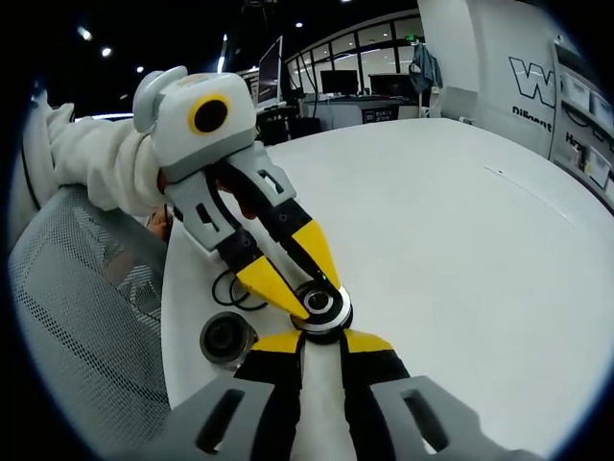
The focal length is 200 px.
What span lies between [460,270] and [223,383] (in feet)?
0.61

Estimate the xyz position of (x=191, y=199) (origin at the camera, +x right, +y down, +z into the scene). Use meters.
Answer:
(-0.082, -0.024, 0.115)

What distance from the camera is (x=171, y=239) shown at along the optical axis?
0.25m

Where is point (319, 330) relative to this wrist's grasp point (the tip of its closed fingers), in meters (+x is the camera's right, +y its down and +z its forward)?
(-0.002, -0.004, -0.010)

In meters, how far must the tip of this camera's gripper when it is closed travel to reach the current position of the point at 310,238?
0.06

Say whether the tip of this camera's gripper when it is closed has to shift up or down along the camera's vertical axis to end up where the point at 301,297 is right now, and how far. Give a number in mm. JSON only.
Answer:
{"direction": "up", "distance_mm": 21}

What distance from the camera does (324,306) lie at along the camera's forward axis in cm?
12.4

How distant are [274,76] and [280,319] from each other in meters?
0.67

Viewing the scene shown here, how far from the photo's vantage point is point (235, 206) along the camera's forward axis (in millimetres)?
290

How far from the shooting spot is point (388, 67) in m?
2.43

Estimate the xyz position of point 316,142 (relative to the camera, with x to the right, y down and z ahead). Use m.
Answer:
(0.000, -0.246, 0.497)

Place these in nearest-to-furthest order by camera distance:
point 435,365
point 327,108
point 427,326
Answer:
1. point 435,365
2. point 427,326
3. point 327,108

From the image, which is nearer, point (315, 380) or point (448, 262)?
point (315, 380)

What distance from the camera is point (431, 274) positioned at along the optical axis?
0.490 feet

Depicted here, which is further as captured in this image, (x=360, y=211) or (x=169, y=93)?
(x=360, y=211)

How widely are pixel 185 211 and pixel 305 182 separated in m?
0.22

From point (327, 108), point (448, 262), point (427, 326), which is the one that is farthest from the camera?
point (327, 108)

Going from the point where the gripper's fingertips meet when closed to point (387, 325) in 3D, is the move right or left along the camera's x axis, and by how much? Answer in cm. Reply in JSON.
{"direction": "right", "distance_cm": 4.5}

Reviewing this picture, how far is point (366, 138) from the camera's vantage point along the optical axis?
1.551ft

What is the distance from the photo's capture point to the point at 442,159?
331 mm

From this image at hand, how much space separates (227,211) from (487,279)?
21.8 cm

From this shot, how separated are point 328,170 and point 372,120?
6.171 ft

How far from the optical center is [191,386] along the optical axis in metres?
0.10

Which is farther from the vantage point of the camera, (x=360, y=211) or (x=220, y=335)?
(x=360, y=211)

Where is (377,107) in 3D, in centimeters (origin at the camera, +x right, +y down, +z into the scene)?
(61.8, -130.0, 169.2)

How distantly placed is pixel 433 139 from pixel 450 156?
0.13m

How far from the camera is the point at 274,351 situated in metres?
0.08
